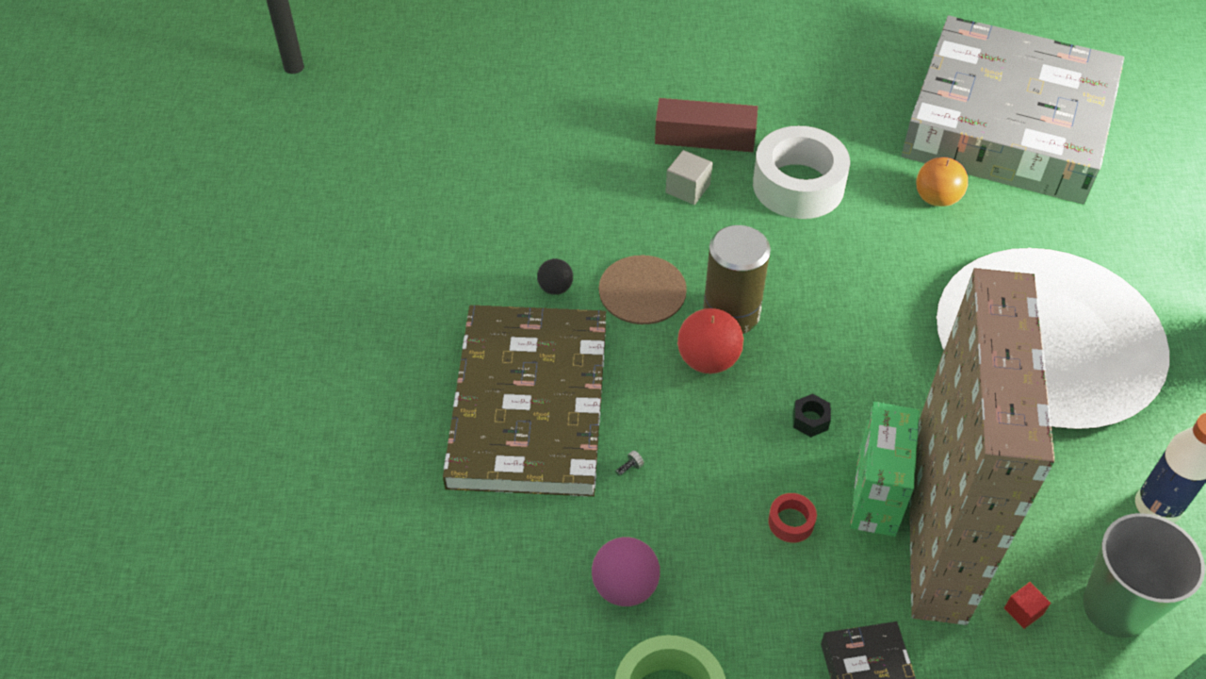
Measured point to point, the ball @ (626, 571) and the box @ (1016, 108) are 2.7ft apart.
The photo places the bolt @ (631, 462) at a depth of 4.3ft.
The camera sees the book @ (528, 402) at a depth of 4.4ft.
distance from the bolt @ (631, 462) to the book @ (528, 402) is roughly 0.4ft
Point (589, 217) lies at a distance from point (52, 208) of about 2.2ft.
